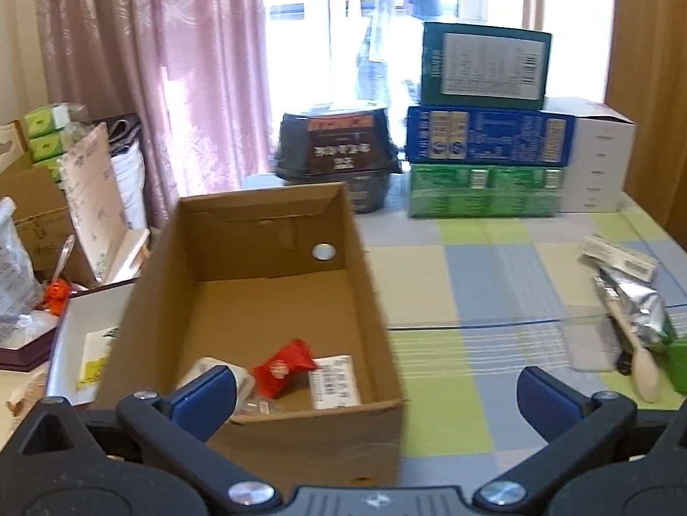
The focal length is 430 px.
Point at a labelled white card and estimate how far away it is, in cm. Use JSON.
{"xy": [332, 381], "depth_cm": 38.1}
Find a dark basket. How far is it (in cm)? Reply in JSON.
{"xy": [337, 157], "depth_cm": 62.0}
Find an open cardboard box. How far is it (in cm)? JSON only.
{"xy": [224, 313], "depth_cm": 49.1}
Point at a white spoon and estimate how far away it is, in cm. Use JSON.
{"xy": [643, 368], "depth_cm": 38.9}
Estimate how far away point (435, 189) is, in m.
0.66
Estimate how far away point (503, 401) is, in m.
0.39
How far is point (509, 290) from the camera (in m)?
0.54
